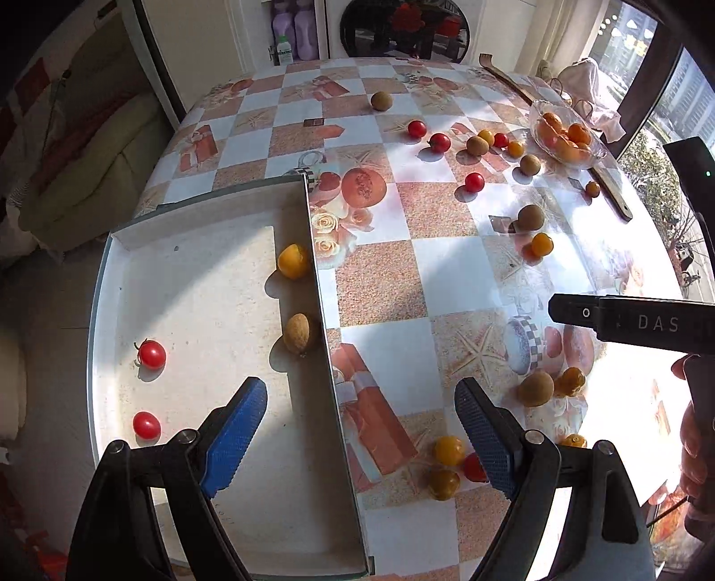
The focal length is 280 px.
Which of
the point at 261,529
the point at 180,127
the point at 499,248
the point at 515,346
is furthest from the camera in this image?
the point at 180,127

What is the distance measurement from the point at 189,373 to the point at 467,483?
215 millimetres

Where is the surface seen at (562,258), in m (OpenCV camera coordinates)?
(0.195, -0.045, 0.212)

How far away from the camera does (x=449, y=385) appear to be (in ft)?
0.58

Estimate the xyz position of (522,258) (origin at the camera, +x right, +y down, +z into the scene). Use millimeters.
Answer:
(143, -40, 211)

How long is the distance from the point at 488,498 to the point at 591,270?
0.23 m

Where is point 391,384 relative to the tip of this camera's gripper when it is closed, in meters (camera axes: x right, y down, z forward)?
(0.021, 0.018, 0.048)

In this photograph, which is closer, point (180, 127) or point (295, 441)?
point (295, 441)

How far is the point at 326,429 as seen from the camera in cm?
16.5

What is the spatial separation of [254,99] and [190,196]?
209 mm

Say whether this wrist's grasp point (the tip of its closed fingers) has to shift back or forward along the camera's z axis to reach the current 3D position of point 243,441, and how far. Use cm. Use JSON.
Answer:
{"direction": "back", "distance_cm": 4.7}

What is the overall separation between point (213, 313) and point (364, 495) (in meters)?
0.17

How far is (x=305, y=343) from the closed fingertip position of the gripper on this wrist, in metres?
0.05

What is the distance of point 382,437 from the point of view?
166 mm

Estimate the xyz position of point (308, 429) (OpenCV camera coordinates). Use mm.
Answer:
(-33, 81, 164)

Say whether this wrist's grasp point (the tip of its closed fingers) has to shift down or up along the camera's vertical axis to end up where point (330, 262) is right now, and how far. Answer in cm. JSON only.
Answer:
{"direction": "up", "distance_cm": 6.8}

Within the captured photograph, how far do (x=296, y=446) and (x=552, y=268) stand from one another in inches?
10.09

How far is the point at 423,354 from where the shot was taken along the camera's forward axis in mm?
185

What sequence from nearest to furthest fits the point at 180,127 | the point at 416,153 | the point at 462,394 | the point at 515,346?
the point at 462,394
the point at 515,346
the point at 416,153
the point at 180,127

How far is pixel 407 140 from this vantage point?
0.863ft

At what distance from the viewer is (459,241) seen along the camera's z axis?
0.707ft

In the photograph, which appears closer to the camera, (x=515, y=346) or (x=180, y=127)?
(x=515, y=346)

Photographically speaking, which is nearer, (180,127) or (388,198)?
(388,198)

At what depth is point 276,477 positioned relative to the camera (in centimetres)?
15.1

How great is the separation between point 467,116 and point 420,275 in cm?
26.2

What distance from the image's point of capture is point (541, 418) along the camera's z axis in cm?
16.4

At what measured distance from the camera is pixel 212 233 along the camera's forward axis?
0.708 feet
